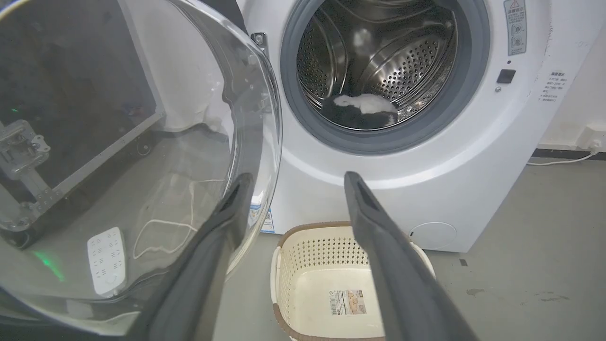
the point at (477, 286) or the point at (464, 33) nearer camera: point at (464, 33)
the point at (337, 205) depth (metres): 0.568
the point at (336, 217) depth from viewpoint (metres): 0.590
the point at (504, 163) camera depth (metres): 0.430
